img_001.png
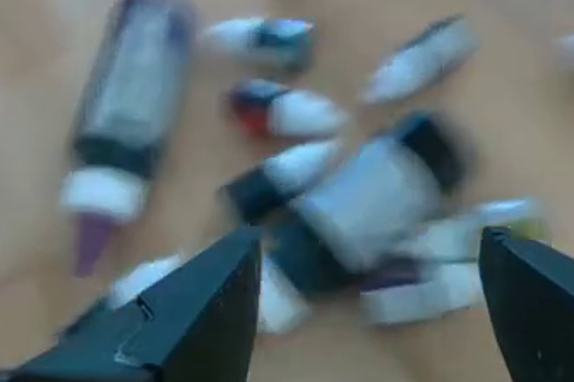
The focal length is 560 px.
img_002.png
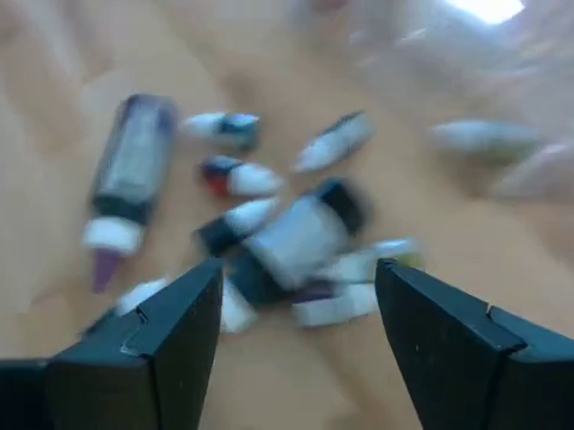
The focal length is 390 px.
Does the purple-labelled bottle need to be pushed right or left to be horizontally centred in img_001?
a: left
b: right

b

